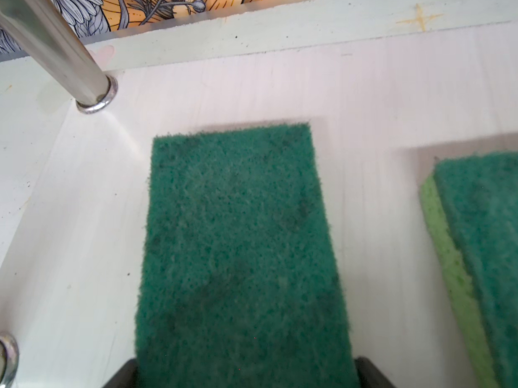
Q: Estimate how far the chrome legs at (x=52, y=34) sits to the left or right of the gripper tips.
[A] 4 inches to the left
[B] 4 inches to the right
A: [A] 4 inches to the left
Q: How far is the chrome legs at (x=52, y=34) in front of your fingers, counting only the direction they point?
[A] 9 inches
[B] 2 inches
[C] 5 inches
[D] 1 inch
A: [C] 5 inches
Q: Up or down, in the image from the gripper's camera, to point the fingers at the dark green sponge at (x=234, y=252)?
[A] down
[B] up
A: [B] up
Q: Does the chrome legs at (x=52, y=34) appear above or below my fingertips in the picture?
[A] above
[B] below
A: [A] above
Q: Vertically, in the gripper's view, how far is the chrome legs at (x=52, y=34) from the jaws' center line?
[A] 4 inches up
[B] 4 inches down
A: [A] 4 inches up
